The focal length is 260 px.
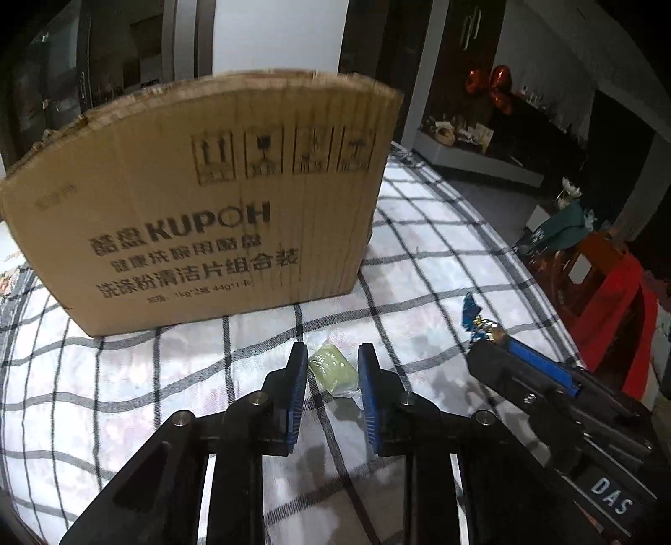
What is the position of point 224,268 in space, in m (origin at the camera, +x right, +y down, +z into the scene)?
(-0.062, -0.010, 0.139)

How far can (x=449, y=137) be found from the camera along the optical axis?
5.569 feet

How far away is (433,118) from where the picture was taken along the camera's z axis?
6.052 feet

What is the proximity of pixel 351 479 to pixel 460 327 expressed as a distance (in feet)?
0.49

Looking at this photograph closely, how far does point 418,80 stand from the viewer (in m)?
1.77

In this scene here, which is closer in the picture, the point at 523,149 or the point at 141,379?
the point at 141,379

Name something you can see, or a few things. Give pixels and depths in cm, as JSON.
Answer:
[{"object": "checked tablecloth", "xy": [420, 260], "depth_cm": 24.6}, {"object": "dark cabinet", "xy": [453, 82], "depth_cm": 158.9}, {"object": "KUPOH cardboard box", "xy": [201, 201], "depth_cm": 10.2}, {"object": "pale green wrapped candy", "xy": [334, 371], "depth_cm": 12.4}]

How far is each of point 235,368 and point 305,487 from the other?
0.09m

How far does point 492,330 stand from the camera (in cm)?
10.5

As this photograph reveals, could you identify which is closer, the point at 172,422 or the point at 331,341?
the point at 172,422

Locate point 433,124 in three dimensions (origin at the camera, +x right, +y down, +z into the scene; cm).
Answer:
(87.6, -139.8, 180.7)

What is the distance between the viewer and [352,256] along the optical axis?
0.556 feet

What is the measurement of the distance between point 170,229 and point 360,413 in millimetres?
151

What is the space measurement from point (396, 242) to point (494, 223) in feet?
6.60

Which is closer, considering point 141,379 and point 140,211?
point 140,211

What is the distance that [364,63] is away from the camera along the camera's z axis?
236.2 cm

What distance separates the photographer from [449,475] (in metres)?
0.05

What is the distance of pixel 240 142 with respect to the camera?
88 millimetres
